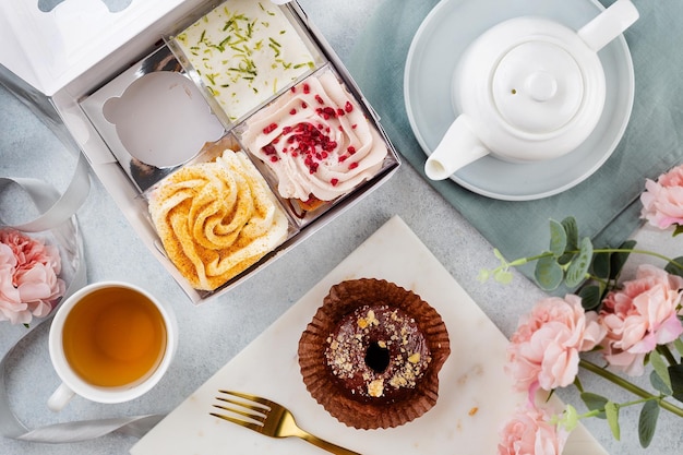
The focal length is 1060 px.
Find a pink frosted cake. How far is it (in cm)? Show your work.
Location: (315, 141)
Opposite edges: (249, 119), (382, 163)
Apparent size = sqrt((382 - 249)**2 + (163 - 119)**2) = 140 px
Physical size ~ 8.5 cm
Distance = focal length * physical size / apparent size = 1060 * 8.5 / 140 = 64.4 cm
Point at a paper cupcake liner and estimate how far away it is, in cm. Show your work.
Location: (326, 379)
Opposite edges: (359, 279), (382, 427)
Apparent size = sqrt((382 - 359)**2 + (427 - 279)**2) = 150 px
Physical size ~ 9.4 cm
Distance = focal length * physical size / apparent size = 1060 * 9.4 / 150 = 66.4 cm
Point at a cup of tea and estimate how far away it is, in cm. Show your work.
Location: (110, 344)
Opposite edges: (48, 399), (164, 306)
Apparent size = sqrt((164 - 48)**2 + (399 - 306)**2) = 149 px
Physical size ~ 9.4 cm
Distance = focal length * physical size / apparent size = 1060 * 9.4 / 149 = 66.9 cm
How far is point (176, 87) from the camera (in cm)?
68.3
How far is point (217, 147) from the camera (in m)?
0.666
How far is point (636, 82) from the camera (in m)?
0.674
